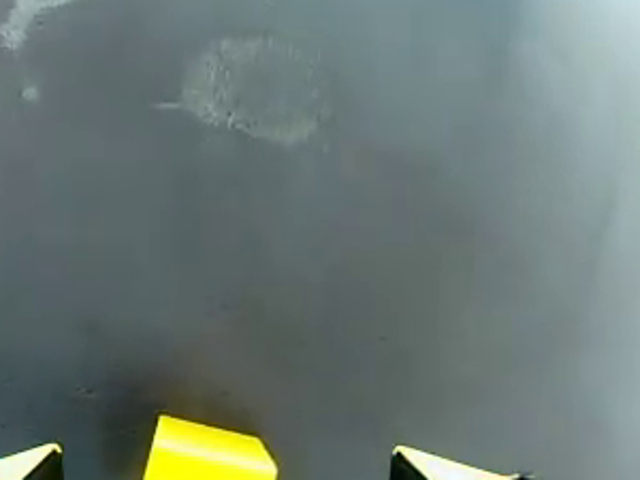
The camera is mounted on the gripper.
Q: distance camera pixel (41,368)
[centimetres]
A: 10.6 cm
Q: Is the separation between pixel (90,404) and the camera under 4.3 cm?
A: nope
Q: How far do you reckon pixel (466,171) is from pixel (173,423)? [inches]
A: 5.1 in
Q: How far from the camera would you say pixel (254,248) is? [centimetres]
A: 13.1 cm
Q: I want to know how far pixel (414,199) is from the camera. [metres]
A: 0.150 m
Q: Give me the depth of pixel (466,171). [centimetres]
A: 15.9 cm
